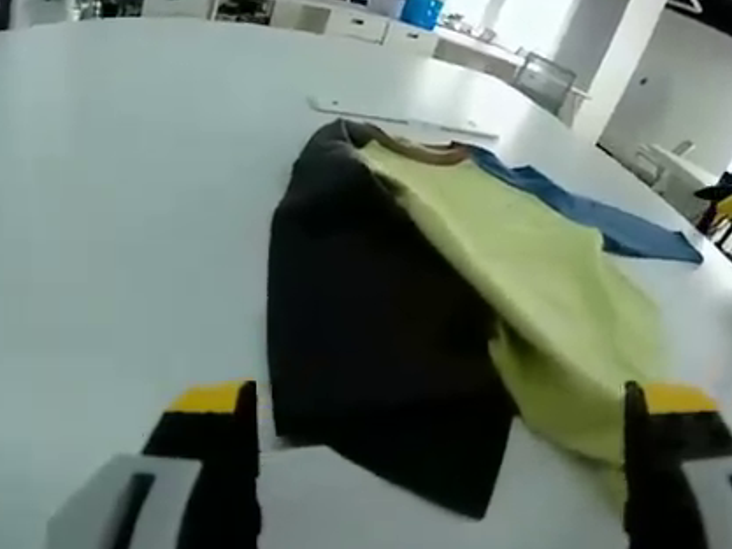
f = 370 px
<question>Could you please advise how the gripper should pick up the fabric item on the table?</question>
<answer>Please pinch a raised fold gently and lift it slowly so that the fabric doesn't snag or slip.</answer>
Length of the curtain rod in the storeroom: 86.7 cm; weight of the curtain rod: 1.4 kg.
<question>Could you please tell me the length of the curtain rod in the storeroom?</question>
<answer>It is 86.7 cm.</answer>
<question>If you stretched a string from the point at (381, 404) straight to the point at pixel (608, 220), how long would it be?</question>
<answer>Approx. 411 millimetres</answer>
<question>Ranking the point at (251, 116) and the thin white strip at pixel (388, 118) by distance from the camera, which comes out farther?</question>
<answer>The thin white strip at pixel (388, 118)</answer>
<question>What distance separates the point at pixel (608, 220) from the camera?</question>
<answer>Approx. 404 millimetres</answer>
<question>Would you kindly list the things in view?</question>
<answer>In view are a multicoloured fabric garment, a thin pale strip, a white table, two gripper fingers, and a chair and drawers in the background.</answer>
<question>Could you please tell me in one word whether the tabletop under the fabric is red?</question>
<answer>White.</answer>
